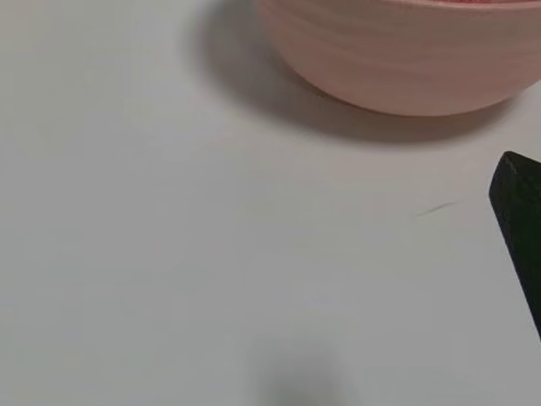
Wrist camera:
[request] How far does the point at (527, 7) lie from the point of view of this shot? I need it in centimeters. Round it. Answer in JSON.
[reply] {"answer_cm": 24}
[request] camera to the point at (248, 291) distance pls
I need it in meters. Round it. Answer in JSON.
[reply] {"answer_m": 0.24}
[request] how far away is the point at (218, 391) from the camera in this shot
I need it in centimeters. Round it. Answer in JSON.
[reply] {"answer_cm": 21}
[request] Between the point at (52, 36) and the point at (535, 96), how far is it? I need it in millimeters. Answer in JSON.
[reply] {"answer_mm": 230}
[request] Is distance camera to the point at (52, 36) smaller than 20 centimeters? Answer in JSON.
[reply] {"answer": false}
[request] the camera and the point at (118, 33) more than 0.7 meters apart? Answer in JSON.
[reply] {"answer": false}
